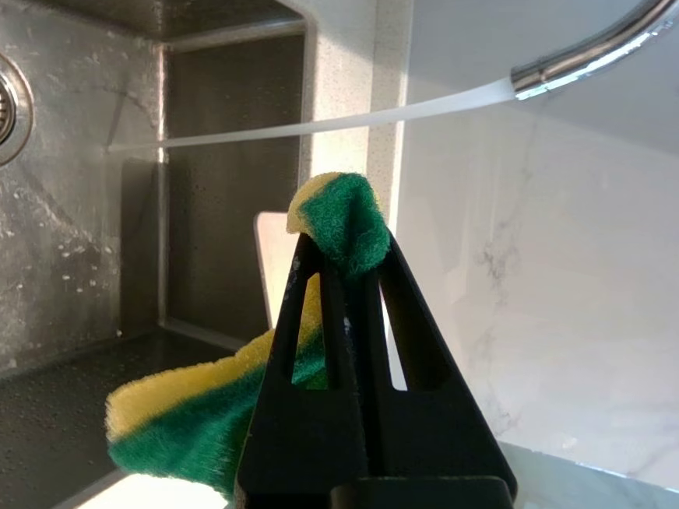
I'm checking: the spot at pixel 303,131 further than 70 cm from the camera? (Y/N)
N
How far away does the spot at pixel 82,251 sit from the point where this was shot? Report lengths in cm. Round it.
57 cm
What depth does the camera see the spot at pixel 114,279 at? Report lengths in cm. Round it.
60 cm
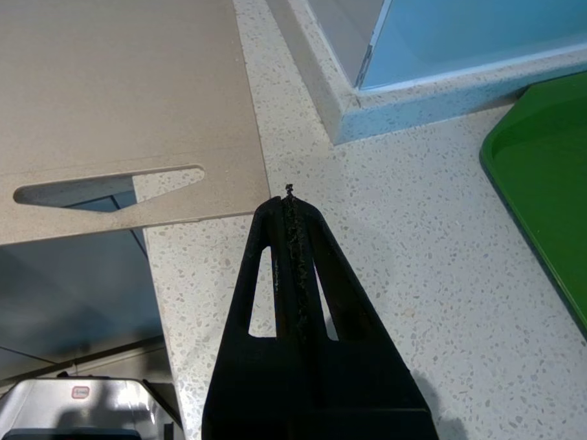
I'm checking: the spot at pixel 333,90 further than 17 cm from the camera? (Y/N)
Y
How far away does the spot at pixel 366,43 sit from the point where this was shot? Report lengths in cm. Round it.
30 cm
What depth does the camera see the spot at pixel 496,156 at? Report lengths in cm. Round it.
38 cm
